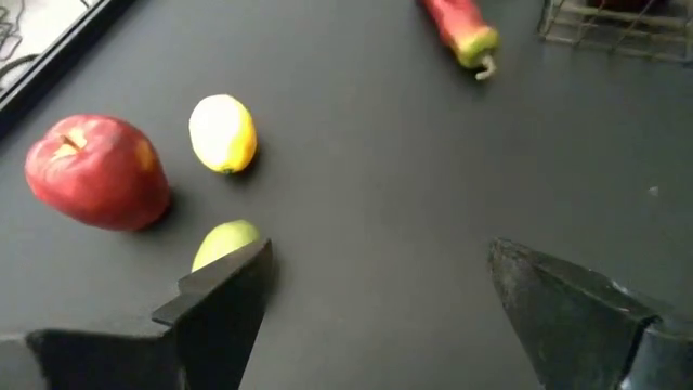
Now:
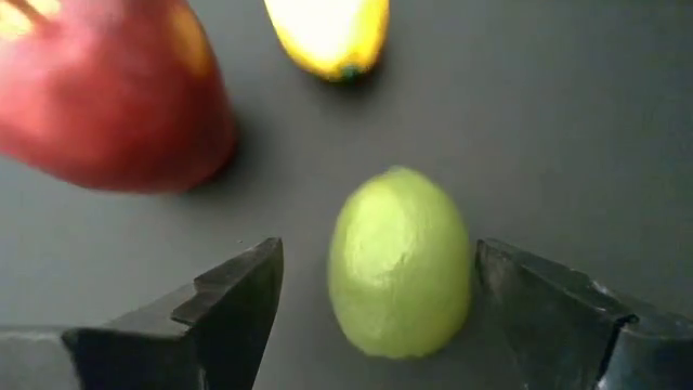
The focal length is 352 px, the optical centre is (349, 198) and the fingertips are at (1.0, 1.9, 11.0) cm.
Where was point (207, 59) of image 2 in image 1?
[153, 163]
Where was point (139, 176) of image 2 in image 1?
[111, 218]
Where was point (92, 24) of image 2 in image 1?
[99, 151]
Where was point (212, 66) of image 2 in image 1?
[157, 167]
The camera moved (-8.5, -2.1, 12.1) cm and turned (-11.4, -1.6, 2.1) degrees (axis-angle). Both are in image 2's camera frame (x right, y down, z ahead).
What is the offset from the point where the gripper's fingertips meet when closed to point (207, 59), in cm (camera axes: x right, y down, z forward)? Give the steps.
Match in image 1: (153, 163)
Lens distortion: small
Corrected for the turn = (153, 163) rotated by (11.4, 1.6, -2.1) degrees = (156, 98)
Parallax in x = 156 − 207 = -51 px
Pixels from centre = 156 − 349 = -193 px
Depth = (focal length × move right − pixels from centre × move ahead) / parallax = (352 × (-8.5) − (-193) × 12.1) / (-51) = (-2992 − (-2335.3)) / (-51) = -656.7 / (-51) = 12.9 cm
Right of the camera = (x − centre x) × depth / focal length = (207 − 349) × 12.9 / 352 = -5.2 cm
Down from the camera = (y − centre y) × depth / focal length = (59 − 198) × 12.9 / 352 = -5.1 cm
From the fingertips = (right, down, depth) − fingertips = (-5.2, -5.1, 12.9) − (1.0, 1.9, 11.0) = (-6.2, -7.0, 1.9) cm
Between the fingers? no
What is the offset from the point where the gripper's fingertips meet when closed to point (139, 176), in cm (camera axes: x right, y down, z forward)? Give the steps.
Match in image 1: (111, 218)
Lens distortion: small
Corrected for the turn = (111, 218) rotated by (11.4, 1.6, -2.1) degrees = (123, 156)
Parallax in y = 156 − 176 = -20 px
Pixels from centre = 156 − 198 = -42 px
Depth = (focal length × move down − pixels from centre × move ahead) / parallax = (352 × (-2.1) − (-42) × 12.1) / (-20) = (-739.2 − (-508.2)) / (-20) = -231 / (-20) = 11.6 cm
Right of the camera = (x − centre x) × depth / focal length = (139 − 349) × 11.6 / 352 = -6.9 cm
Down from the camera = (y − centre y) × depth / focal length = (176 − 198) × 11.6 / 352 = -0.7 cm
From the fingertips = (right, down, depth) − fingertips = (-6.9, -0.7, 11.6) − (1.0, 1.9, 11.0) = (-7.9, -2.6, 0.6) cm
Between the fingers? no
